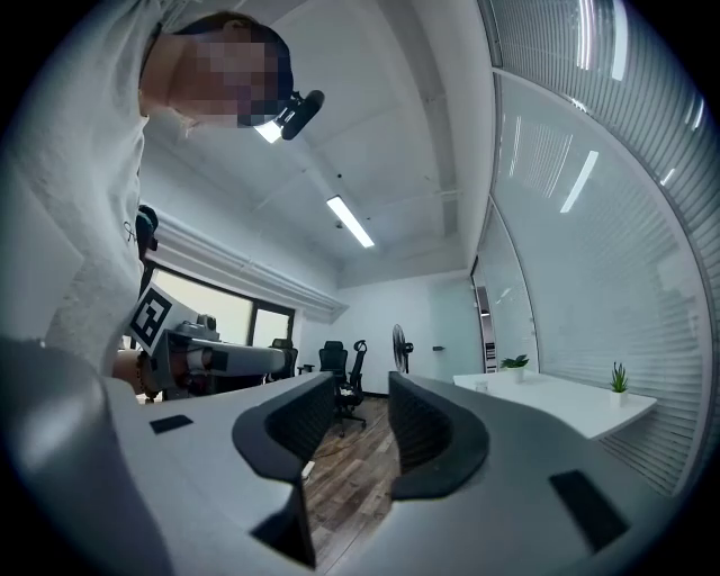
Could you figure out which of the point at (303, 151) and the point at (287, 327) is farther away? point at (287, 327)
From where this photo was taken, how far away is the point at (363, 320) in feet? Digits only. 12.0
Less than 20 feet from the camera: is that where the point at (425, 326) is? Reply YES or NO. YES
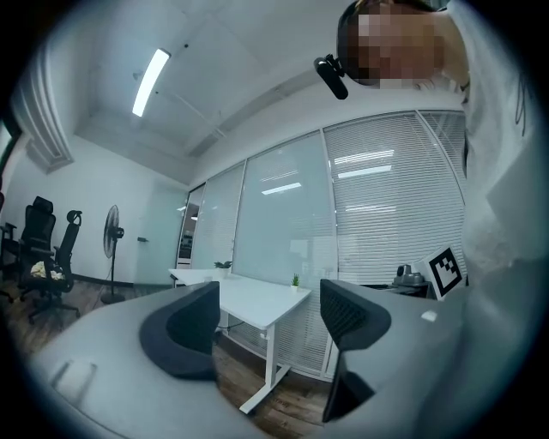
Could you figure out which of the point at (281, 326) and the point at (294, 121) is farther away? point at (294, 121)
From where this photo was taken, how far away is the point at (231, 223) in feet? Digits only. 5.1
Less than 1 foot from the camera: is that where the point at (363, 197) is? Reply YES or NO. NO
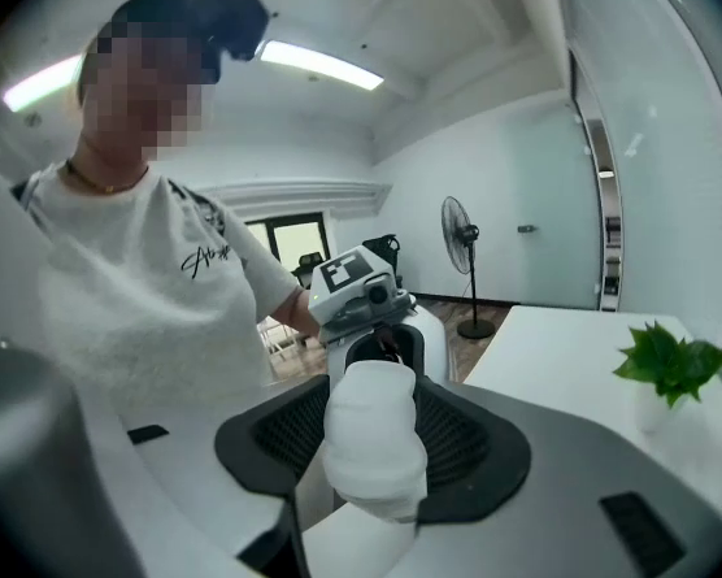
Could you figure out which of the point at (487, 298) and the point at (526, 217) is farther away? point at (487, 298)
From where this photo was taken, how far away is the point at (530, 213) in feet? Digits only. 5.1
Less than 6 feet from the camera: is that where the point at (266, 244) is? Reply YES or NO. NO
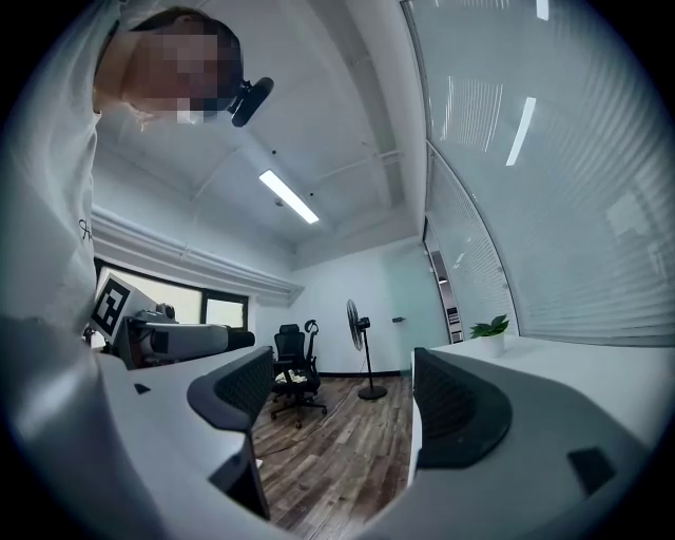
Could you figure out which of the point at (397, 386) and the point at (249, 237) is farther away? point at (249, 237)
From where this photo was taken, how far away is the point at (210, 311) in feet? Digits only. 7.2
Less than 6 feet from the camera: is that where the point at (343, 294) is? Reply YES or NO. NO
